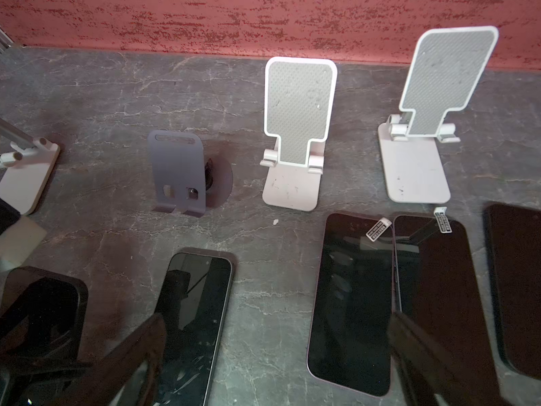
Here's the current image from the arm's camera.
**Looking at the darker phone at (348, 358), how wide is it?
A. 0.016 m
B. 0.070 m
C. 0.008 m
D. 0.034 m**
B

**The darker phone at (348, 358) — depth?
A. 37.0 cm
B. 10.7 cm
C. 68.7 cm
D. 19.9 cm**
D

